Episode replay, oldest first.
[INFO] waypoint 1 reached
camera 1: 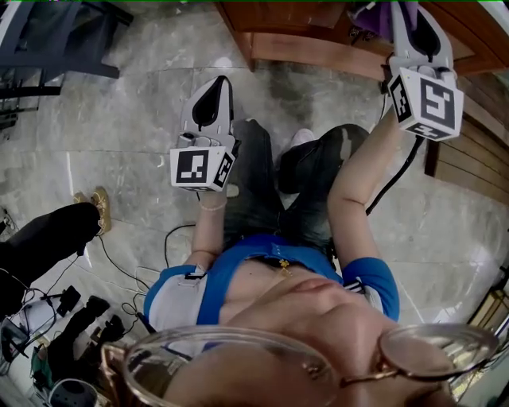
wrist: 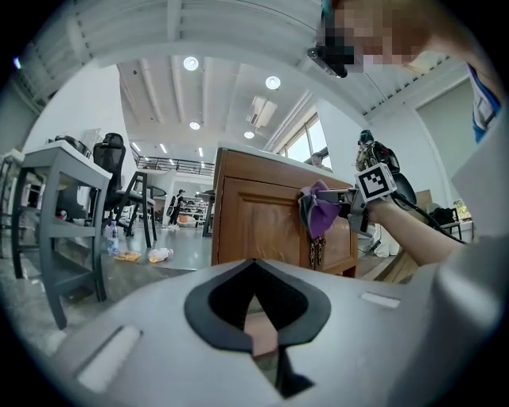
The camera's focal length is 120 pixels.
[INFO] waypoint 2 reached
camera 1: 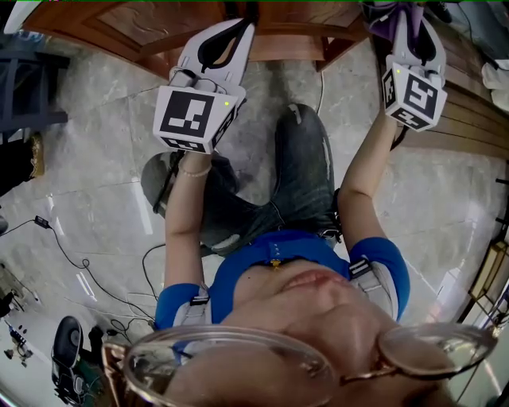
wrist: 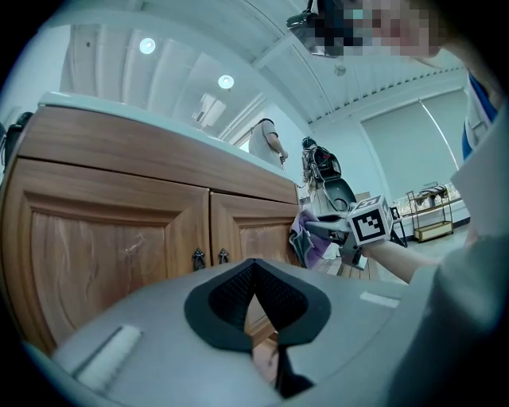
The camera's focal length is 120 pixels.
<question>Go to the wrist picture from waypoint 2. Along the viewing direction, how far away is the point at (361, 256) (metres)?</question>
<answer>0.21 m</answer>
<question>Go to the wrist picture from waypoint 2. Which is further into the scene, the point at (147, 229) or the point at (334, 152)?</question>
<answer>The point at (334, 152)</answer>
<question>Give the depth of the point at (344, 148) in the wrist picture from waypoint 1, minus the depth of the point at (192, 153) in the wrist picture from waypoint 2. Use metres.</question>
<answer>2.47 m</answer>
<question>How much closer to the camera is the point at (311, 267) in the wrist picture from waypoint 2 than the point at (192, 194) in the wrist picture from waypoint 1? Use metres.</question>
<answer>5.86 m</answer>
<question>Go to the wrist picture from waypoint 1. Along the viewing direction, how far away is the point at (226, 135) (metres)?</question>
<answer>6.31 m</answer>
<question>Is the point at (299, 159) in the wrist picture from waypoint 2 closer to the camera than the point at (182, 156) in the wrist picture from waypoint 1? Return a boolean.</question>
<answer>True</answer>
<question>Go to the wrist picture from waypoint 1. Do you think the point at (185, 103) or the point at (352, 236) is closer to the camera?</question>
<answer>The point at (352, 236)</answer>
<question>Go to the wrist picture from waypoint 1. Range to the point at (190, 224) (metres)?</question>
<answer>5.30 m</answer>
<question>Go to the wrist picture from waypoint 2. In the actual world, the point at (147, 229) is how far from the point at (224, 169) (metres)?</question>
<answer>0.14 m</answer>
